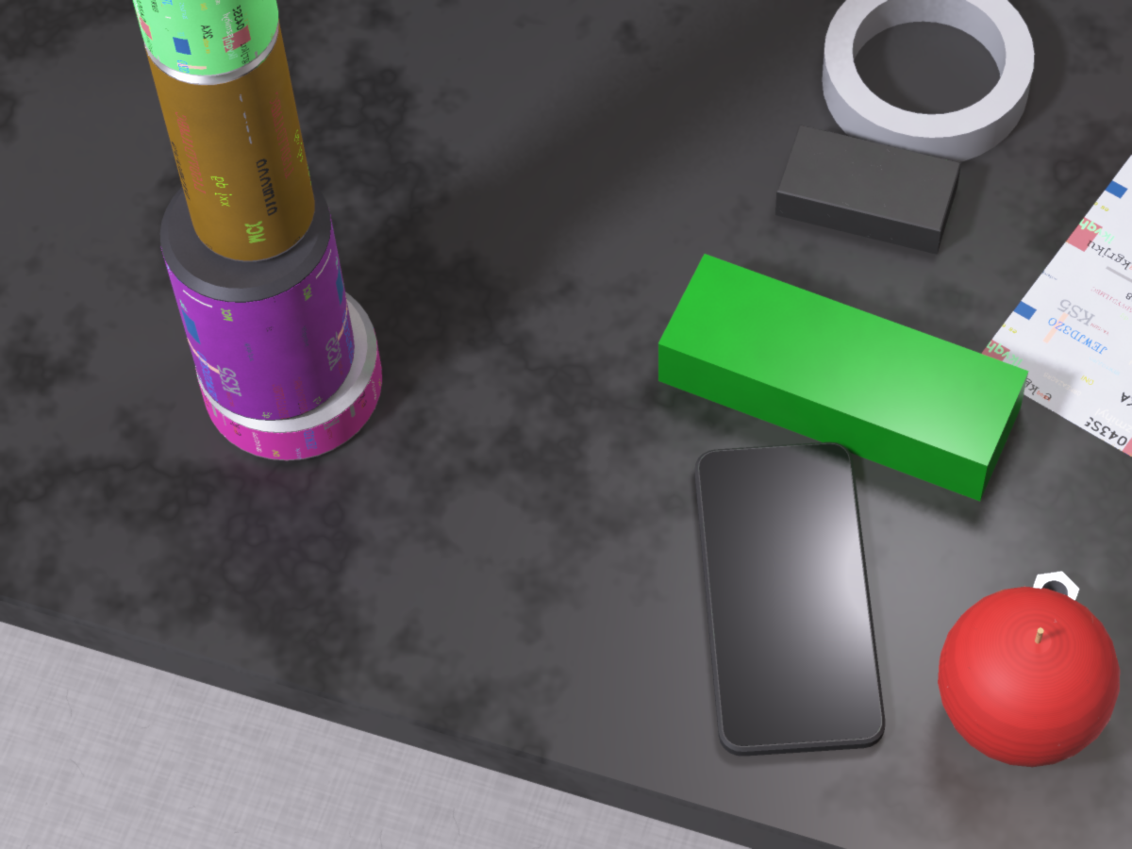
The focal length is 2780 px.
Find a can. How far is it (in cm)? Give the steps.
Location: (262, 318)
Edges: (180, 313), (342, 282)
Apparent size = √((342 − 180)² + (313 − 282)²) = 165 px
Actual size ≈ 7.2 cm
Depth = focal length × actual size / apparent size = 2780 × 7.2 / 165 = 121.3 cm
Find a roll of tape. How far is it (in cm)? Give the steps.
Location: (928, 129)
Edges: (823, 81), (1030, 81)
Apparent size = 1030 − 823 = 207 px
Actual size ≈ 10.2 cm
Depth = focal length × actual size / apparent size = 2780 × 10.2 / 207 = 137.0 cm
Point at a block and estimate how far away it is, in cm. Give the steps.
Location: (841, 375)
Edges: (675, 312), (1008, 437)
Apparent size = √((1008 − 675)² + (437 − 312)²) = 356 px
Actual size ≈ 16.4 cm
Depth = focal length × actual size / apparent size = 2780 × 16.4 / 356 = 128.1 cm
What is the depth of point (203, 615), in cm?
126.7
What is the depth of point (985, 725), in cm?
117.4
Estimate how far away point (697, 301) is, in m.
1.301
